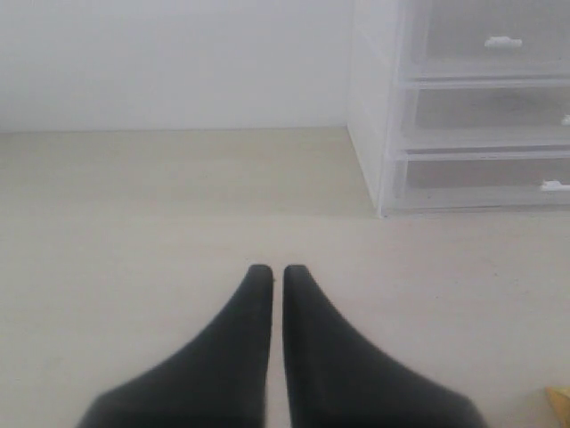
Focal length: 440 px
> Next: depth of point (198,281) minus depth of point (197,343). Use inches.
12.7 inches
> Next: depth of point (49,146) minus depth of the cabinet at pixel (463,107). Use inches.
8.9 inches
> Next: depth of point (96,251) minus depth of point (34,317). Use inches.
2.9 inches
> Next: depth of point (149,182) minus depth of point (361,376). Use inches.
19.4 inches
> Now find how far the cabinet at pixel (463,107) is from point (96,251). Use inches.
15.3 inches
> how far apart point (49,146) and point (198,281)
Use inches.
15.8 inches
